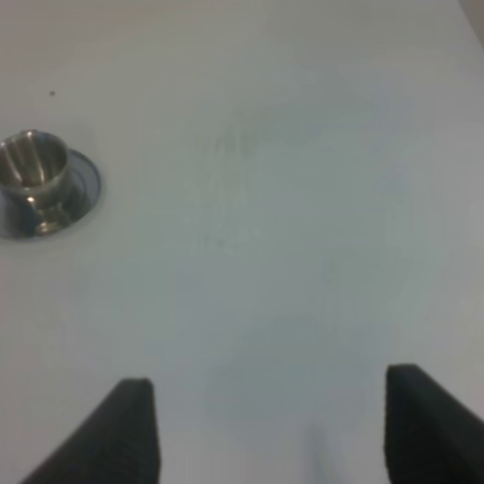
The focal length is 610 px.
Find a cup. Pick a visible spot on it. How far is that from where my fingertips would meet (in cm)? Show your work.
Where the fingertips would meet: pixel (263, 401), depth ≈ 12.0 cm
Cup: pixel (27, 165), depth ≈ 44.4 cm
Ahead = object depth − fingertip depth = 44.4 − 12.0 = 32.4 cm
Right of the fingertips ≈ -15.9 cm
Down from the fingertips ≈ -8.9 cm
Total distance = √(ahead² + right² + down²) = √(32.4² + (-15.9)² + (-8.9)²) = 37.2 cm
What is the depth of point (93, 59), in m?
0.57
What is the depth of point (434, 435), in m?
0.09
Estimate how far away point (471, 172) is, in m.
0.50
